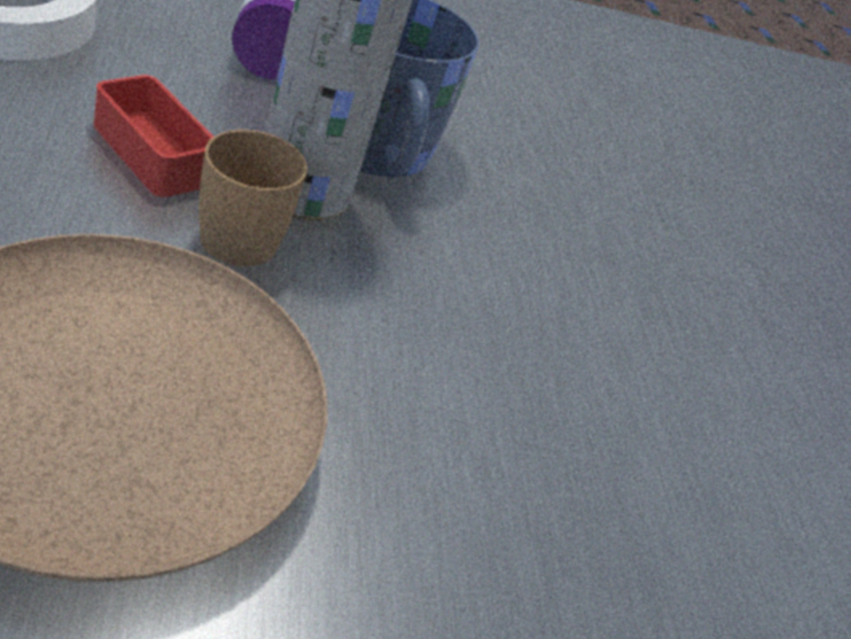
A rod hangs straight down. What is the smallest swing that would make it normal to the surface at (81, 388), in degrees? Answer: 0
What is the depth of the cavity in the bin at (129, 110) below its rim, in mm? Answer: 22
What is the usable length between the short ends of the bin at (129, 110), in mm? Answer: 70
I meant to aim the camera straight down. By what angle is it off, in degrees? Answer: 50
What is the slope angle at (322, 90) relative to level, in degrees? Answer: 90
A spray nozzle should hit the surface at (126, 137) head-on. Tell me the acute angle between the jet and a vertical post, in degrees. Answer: 90
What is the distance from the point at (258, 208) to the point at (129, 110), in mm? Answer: 142
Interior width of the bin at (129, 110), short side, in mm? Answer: 32
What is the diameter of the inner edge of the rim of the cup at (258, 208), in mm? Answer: 46
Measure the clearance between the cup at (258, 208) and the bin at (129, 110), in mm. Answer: 21
